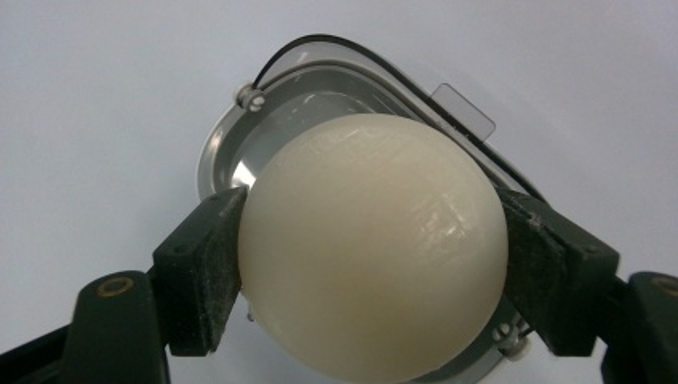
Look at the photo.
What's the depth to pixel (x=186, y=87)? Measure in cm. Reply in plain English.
Pixel (x=186, y=87) is at a depth of 19 centimeters.
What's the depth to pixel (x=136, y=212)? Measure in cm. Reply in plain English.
Pixel (x=136, y=212) is at a depth of 18 centimeters.
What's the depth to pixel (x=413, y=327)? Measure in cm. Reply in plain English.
Pixel (x=413, y=327) is at a depth of 8 centimeters.
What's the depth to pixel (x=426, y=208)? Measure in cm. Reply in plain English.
Pixel (x=426, y=208) is at a depth of 7 centimeters.
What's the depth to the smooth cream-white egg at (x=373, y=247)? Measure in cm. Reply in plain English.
The smooth cream-white egg at (x=373, y=247) is at a depth of 8 centimeters.
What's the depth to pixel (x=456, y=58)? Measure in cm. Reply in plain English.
Pixel (x=456, y=58) is at a depth of 17 centimeters.
